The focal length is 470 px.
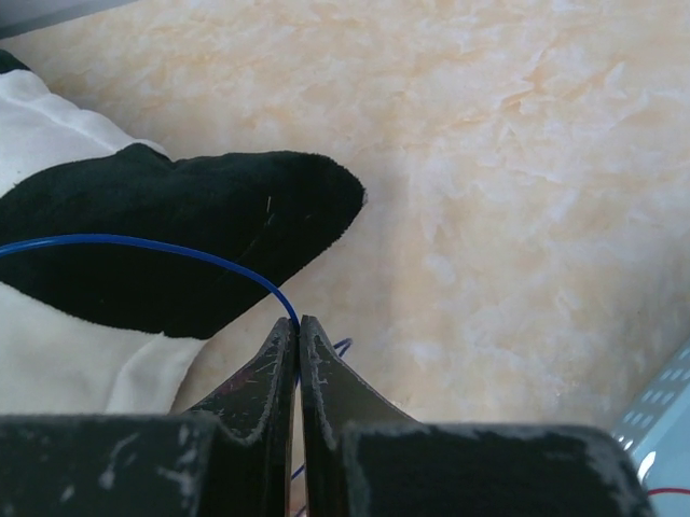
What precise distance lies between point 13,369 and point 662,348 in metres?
0.348

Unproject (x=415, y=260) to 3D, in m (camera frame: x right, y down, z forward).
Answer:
(0.048, 0.001, 0.328)

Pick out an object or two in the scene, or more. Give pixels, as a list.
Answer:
- cable (112, 239)

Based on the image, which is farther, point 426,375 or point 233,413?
point 426,375

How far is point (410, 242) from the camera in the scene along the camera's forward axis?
0.332 m

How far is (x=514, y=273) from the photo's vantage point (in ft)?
1.018

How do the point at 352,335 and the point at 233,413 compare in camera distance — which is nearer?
the point at 233,413

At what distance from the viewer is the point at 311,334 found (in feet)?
0.404

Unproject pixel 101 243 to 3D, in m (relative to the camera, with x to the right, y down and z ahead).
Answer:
(-0.111, -0.007, 0.204)

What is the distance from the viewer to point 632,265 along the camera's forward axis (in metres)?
0.295

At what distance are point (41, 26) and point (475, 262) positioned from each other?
1.720 ft

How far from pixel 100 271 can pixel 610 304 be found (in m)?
0.287

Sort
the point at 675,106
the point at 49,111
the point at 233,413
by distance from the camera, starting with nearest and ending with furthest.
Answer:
the point at 233,413 < the point at 49,111 < the point at 675,106

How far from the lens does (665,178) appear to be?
11.85 inches

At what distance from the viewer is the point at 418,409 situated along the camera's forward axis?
30.7 cm

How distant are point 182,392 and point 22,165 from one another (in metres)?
0.203

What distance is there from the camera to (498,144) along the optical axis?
1.087 ft

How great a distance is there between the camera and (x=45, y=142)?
23.5cm
